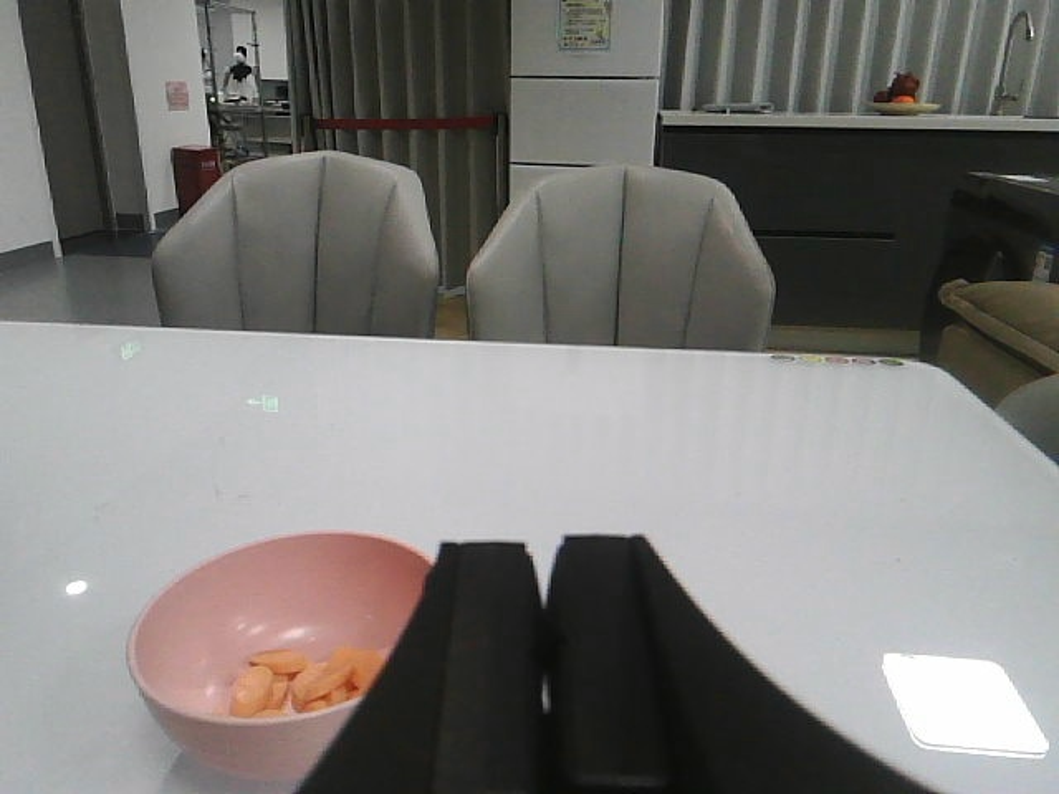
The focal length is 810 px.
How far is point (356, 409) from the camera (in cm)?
73.8
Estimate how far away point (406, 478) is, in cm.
60.8
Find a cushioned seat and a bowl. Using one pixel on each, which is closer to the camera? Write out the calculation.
Cushioned seat: at (315, 240), depth ≈ 143.2 cm
Bowl: at (315, 594), depth ≈ 41.4 cm
Comparison: 41.4 < 143.2
Closer: bowl
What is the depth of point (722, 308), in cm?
125.2
